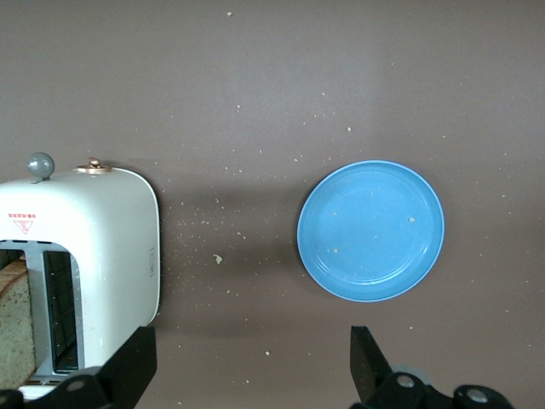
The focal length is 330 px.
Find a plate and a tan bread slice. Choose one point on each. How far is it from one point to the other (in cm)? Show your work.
Plate: at (371, 226), depth ~ 46.1 cm
Tan bread slice: at (18, 366), depth ~ 30.1 cm
Gap in the image plane ~ 38.9 cm
Depth gap = 46.1 - 30.1 = 16.0 cm
Distance = sqrt(gap in the image plane**2 + depth gap**2) = sqrt(38.9**2 + 16.0**2) = 42.1 cm
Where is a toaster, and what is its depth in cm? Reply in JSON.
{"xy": [82, 225], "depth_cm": 29.6}
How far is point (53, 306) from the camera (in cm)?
32.7
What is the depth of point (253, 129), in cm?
43.7
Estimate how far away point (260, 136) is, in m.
0.439
